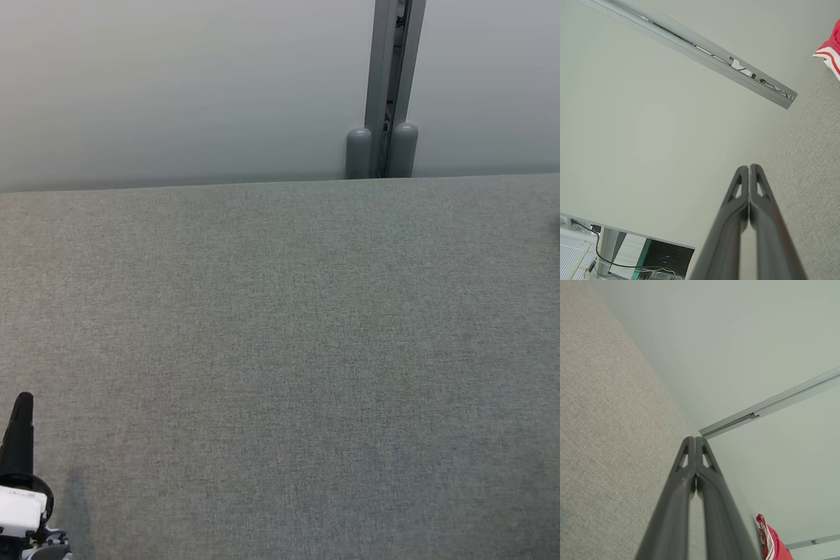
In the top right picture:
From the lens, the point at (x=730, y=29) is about 0.613 m away.
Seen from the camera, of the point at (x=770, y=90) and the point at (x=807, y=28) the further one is the point at (x=770, y=90).
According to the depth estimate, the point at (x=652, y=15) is 0.646 m from the camera.
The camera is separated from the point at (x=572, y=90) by 0.796 m.
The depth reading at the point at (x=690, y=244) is 1.142 m.
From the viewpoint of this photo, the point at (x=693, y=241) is 1.124 m away.
